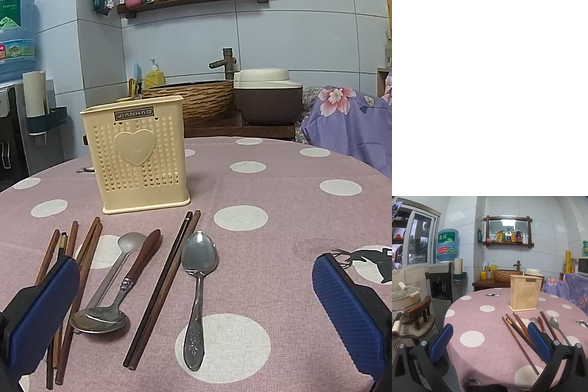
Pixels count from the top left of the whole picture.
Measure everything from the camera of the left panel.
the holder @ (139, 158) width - 12.9 cm
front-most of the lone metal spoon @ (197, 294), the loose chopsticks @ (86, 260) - the lone metal spoon
